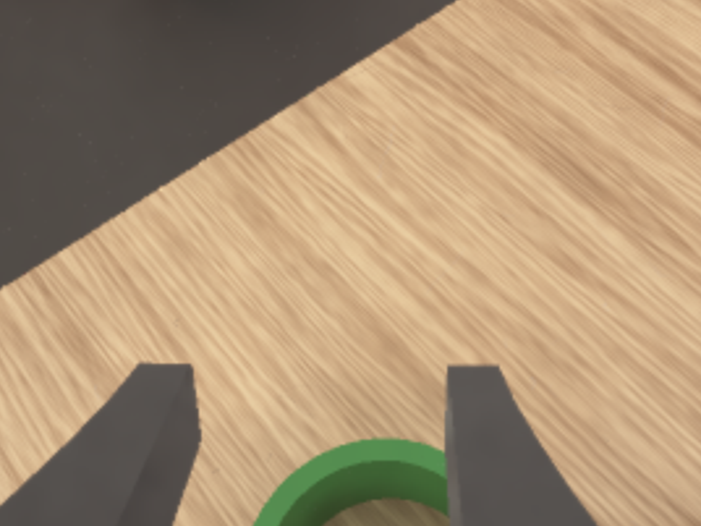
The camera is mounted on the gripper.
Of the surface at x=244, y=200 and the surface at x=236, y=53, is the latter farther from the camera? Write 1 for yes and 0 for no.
1
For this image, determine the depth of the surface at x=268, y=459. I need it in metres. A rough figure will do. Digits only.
0.33
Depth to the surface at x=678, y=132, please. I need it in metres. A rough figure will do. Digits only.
0.40
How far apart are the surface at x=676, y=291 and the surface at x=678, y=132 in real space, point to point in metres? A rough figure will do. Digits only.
0.09
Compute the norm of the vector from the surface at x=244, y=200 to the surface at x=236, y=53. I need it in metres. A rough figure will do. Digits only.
1.06
